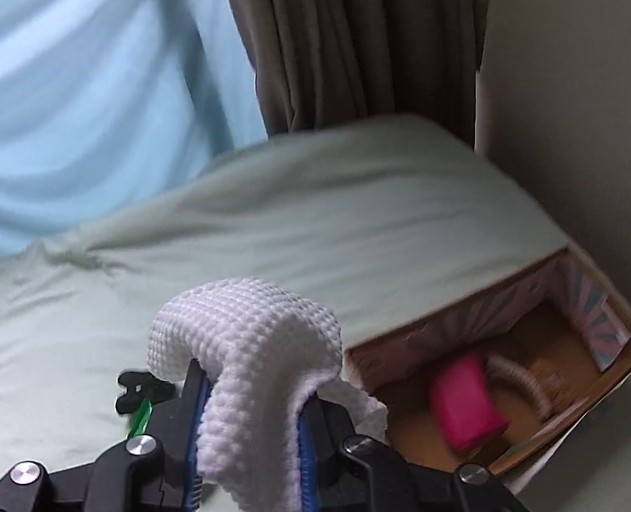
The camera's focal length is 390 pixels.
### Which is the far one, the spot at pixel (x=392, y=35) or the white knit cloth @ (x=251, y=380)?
The spot at pixel (x=392, y=35)

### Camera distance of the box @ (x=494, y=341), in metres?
About 0.419 m

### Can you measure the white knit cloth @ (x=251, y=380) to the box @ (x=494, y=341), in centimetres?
About 40.7 cm

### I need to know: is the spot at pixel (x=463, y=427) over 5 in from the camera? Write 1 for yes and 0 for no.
1

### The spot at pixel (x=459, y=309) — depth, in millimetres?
About 366 mm

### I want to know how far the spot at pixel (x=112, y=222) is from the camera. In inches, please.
About 25.4 in

